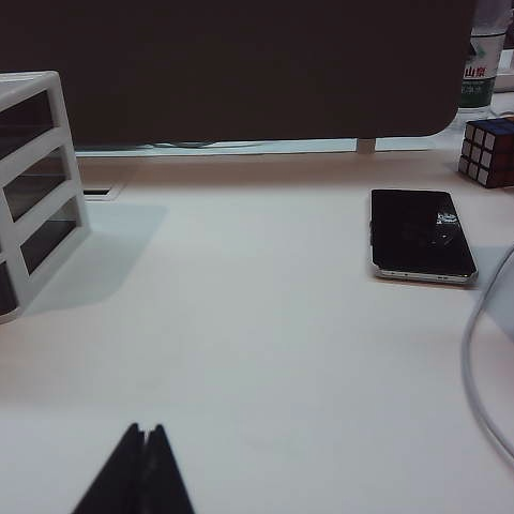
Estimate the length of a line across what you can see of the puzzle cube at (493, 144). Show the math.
Actual size ≈ 7.4 cm
Edge pixels: (493, 118), (493, 187)
Size in the image = 187 − 118 = 69 px
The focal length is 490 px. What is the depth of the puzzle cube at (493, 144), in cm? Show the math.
Depth = focal length × actual size / size in the image = 490 × 7.4 / 69 = 52.6 cm
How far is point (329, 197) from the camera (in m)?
0.530
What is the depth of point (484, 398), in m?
0.279
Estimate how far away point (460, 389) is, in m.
0.287
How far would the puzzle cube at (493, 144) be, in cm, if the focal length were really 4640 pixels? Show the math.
Depth = focal length × actual size / size in the image = 4640 × 7.4 / 69 = 497.6 cm
